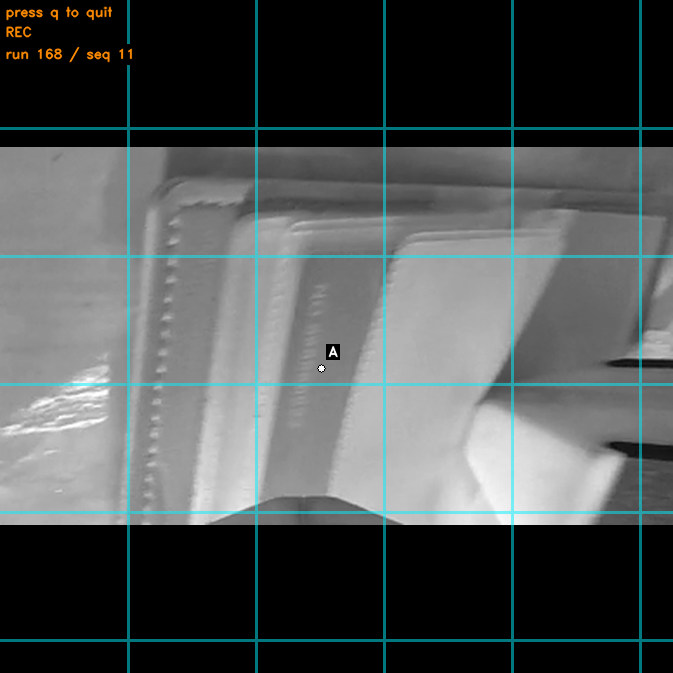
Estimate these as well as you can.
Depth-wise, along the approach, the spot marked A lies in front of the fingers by 3.2 centimeters.
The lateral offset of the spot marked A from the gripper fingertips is 0.3 centimeters right.
